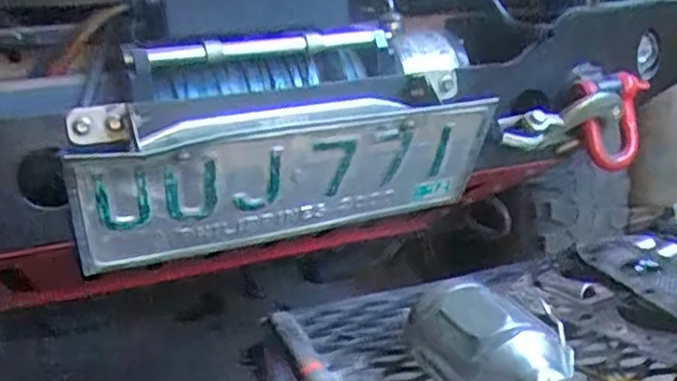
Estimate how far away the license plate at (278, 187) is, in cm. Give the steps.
Edges: (70, 206), (488, 129)
Physical size ≈ 40.1 cm
Size in the image = √((488 − 70)² + (206 − 129)²) = 425 px
Focal length ≈ 690 px
Depth = focal length × physical size ÷ size in the image = 690 × 40.1 ÷ 425 = 65.1 cm
